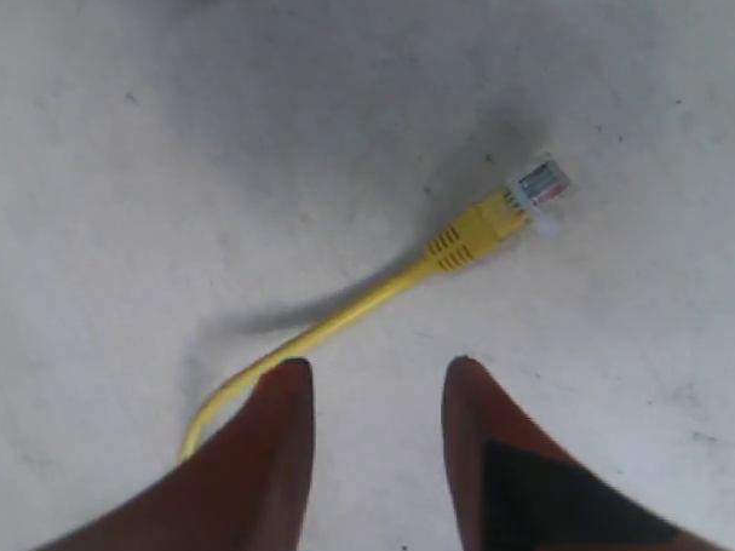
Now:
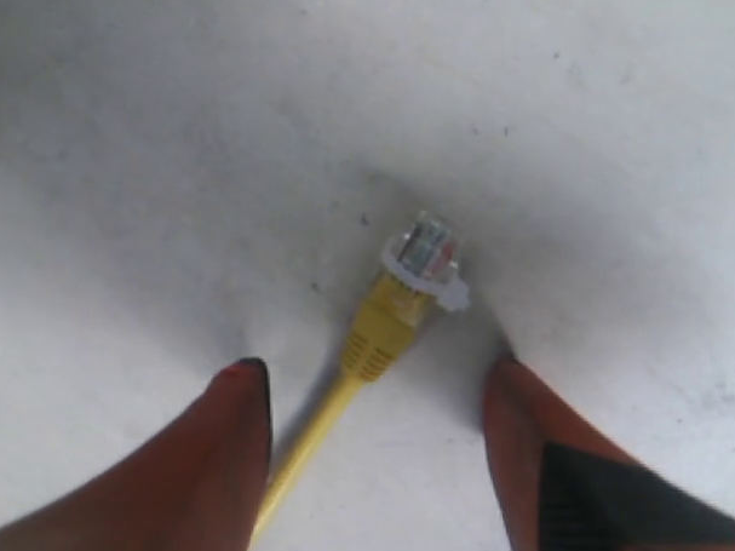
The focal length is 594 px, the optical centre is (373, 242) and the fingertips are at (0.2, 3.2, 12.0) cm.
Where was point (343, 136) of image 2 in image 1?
[501, 91]
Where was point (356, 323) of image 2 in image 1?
[457, 220]
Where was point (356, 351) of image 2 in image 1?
[445, 242]
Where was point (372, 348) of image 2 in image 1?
[460, 243]
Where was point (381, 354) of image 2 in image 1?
[465, 251]
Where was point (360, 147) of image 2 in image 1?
[510, 104]
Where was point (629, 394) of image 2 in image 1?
[617, 366]
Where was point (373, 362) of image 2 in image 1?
[455, 256]
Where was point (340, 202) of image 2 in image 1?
[475, 137]
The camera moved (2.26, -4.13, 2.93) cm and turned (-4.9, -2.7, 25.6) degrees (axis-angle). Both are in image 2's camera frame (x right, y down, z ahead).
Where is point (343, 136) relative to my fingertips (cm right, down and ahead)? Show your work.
Same point in image 1: (501, 91)
Lens distortion: small
Without the rotation = (501, 91) rotated by (4.9, 2.7, -25.6) degrees = (441, -13)
Disparity in y = -13 − 136 = -149 px
Pixels from centre = -13 − 242 = -255 px
Depth = (focal length × move down − pixels from centre × move ahead) ÷ disparity = (594 × (-4.13) − (-255) × 2.93) ÷ (-149) = (-2453.22 − (-747.15)) ÷ (-149) = -1706.07 ÷ (-149) = 11.5 cm
Right of the camera = (x − centre x) × depth ÷ focal length = (343 − 373) × 11.5 ÷ 594 = -0.6 cm
Down from the camera = (y − centre y) × depth ÷ focal length = (136 − 242) × 11.5 ÷ 594 = -2.1 cm
Offset = (right, down, depth) − fingertips = (-0.6, -2.1, 11.5) − (0.2, 3.2, 12.0) = (-0.8, -5.3, -0.5) cm
Would the fingertips close on that exact spot? no
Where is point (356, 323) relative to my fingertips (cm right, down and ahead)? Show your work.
Same point in image 1: (457, 220)
Lens distortion: small
Without the rotation = (457, 220) rotated by (4.9, 2.7, -25.6) degrees = (456, 129)
Disparity in y = 129 − 323 = -194 px
Pixels from centre = 129 − 242 = -113 px
Depth = (focal length × move down − pixels from centre × move ahead) ÷ disparity = (594 × (-4.13) − (-113) × 2.93) ÷ (-194) = (-2453.22 − (-331.09)) ÷ (-194) = -2122.13 ÷ (-194) = 10.9 cm
Right of the camera = (x − centre x) × depth ÷ focal length = (356 − 373) × 10.9 ÷ 594 = -0.3 cm
Down from the camera = (y − centre y) × depth ÷ focal length = (323 − 242) × 10.9 ÷ 594 = 1.5 cm
Offset = (right, down, depth) − fingertips = (-0.3, 1.5, 10.9) − (0.2, 3.2, 12.0) = (-0.5, -1.7, -1.1) cm
Would the fingertips close on that exact spot? no
